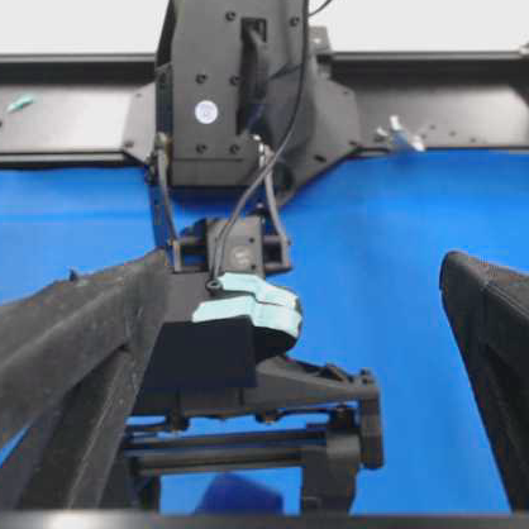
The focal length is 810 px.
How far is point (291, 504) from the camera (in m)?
0.463
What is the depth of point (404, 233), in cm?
63.7
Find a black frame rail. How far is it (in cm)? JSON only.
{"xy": [29, 68], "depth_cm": 80.3}
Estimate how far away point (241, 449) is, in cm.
34.7
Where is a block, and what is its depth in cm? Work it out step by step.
Position in the image: (237, 499)
Endpoints: (204, 494), (281, 494)
Size in the image = 281 - 204 = 77 px
Physical size ~ 4.5 cm
Distance = focal length * physical size / size in the image = 810 * 4.5 / 77 = 47.3 cm
